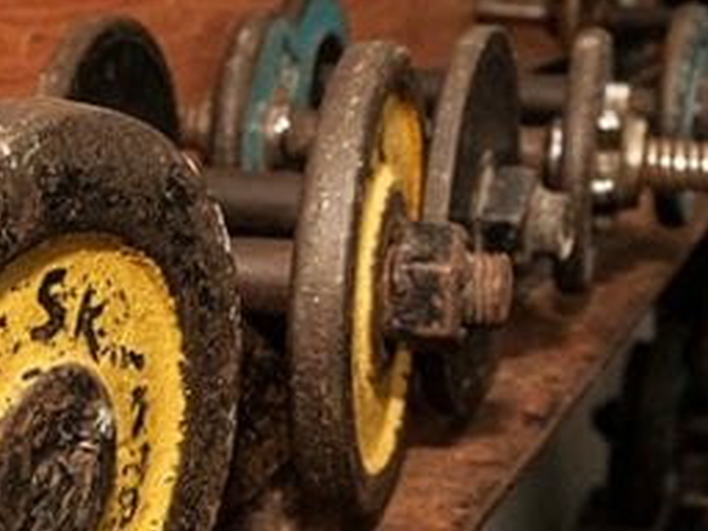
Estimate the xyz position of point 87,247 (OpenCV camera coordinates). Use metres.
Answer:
(-0.10, -0.01, 0.58)

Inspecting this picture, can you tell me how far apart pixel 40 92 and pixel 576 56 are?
1.37 feet

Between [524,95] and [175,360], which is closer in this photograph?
[175,360]

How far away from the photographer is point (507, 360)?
118 centimetres

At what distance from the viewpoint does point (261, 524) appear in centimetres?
88

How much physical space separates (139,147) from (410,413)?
0.47 metres

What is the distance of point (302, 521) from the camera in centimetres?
88

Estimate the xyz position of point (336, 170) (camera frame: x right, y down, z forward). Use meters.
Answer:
(-0.01, -0.05, 0.77)

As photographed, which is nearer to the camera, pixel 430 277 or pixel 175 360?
pixel 175 360

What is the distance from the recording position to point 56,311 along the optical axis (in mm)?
570

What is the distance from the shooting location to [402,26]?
161 centimetres

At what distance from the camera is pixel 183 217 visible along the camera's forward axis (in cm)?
62

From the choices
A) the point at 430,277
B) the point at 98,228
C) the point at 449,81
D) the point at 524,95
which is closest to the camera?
the point at 98,228

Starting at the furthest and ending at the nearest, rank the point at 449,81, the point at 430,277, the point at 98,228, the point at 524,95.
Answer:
the point at 524,95
the point at 449,81
the point at 430,277
the point at 98,228

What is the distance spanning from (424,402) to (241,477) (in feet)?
0.48

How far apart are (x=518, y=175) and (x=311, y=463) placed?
288 mm

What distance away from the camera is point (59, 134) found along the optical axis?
0.54 m

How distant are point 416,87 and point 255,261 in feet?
0.59

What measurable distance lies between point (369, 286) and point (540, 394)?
1.10 feet

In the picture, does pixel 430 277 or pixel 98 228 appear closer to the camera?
pixel 98 228

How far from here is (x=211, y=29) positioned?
1.26 m

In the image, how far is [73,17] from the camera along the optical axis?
3.63 feet

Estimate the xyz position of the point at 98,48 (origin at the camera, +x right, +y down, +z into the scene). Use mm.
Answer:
(-165, -140, 980)
